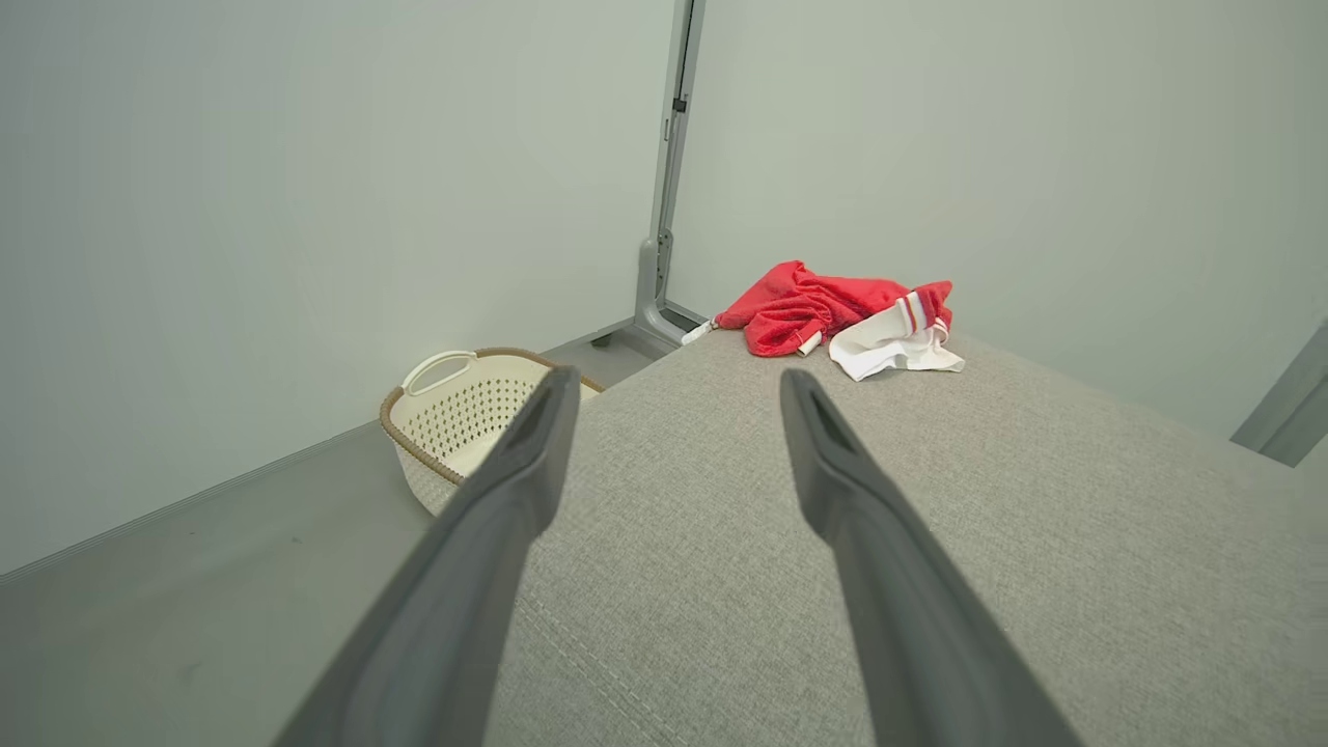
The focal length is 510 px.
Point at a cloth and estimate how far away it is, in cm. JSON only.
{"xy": [800, 304], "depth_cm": 44.9}
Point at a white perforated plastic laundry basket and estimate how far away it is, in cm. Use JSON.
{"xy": [444, 418], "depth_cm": 74.1}
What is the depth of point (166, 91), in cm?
41.5
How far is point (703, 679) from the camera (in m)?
0.221
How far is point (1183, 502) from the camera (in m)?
0.311
